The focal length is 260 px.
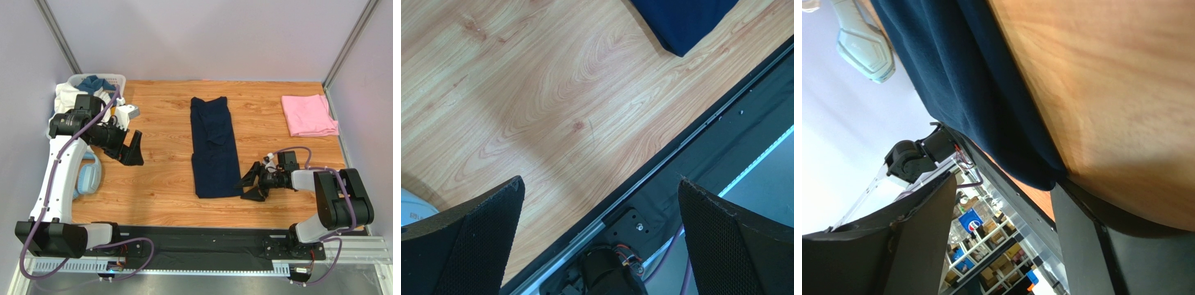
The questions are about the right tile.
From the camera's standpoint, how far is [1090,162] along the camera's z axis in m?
0.10

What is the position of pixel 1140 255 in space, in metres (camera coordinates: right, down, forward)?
(0.028, 0.021, 0.051)

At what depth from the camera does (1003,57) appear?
4.05 inches

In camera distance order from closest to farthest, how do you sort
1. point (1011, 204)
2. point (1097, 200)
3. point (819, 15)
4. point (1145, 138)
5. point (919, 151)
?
point (1145, 138) < point (1097, 200) < point (1011, 204) < point (919, 151) < point (819, 15)

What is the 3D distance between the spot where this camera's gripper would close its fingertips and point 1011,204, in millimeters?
313

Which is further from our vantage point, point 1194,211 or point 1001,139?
point 1001,139

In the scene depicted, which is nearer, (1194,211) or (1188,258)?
(1188,258)

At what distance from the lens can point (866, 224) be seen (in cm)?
7.8

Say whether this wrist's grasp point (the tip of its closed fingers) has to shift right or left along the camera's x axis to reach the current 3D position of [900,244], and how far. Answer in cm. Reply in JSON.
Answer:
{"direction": "left", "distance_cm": 3.0}

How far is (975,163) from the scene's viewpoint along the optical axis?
56.9 centimetres

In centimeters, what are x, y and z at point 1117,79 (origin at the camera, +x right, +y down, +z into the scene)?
(2.8, -1.6, 6.2)

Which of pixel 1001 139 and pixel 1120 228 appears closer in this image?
pixel 1120 228

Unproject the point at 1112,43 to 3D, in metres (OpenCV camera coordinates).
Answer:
(0.024, -0.023, 0.056)

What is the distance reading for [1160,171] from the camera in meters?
0.07

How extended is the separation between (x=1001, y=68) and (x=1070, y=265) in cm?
8.5

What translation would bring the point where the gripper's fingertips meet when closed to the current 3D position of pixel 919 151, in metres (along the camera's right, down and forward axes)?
(-0.172, -0.009, 0.418)

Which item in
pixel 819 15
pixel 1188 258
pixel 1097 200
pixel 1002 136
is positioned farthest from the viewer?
pixel 819 15

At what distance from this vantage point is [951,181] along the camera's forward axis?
14.0cm

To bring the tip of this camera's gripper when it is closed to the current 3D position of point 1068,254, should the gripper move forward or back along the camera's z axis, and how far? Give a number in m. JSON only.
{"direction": "back", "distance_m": 0.037}

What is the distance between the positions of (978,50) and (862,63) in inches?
21.09

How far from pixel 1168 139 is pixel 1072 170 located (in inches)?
2.64

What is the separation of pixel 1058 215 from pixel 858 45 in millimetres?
554

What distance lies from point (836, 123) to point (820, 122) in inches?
1.55

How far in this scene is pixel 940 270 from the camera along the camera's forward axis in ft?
0.39

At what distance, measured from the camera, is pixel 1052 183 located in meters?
0.14

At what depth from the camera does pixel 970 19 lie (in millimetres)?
99
